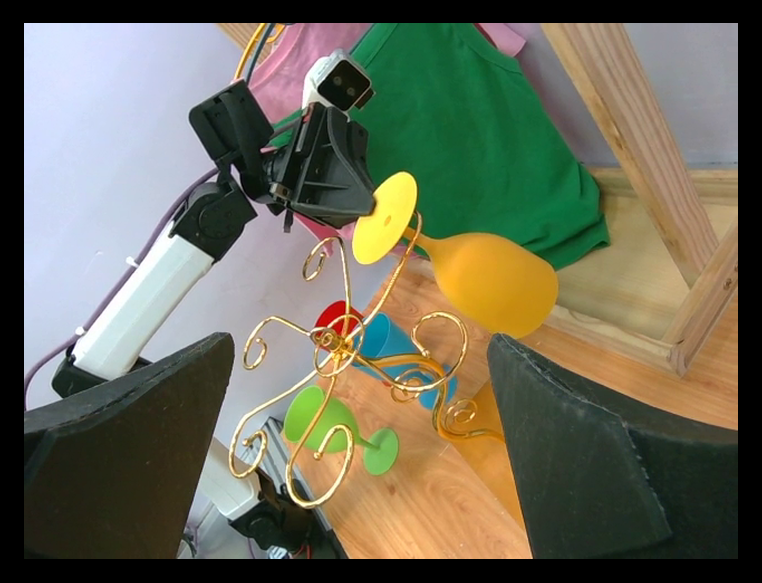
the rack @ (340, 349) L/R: left
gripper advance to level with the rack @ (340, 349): 10.9 cm
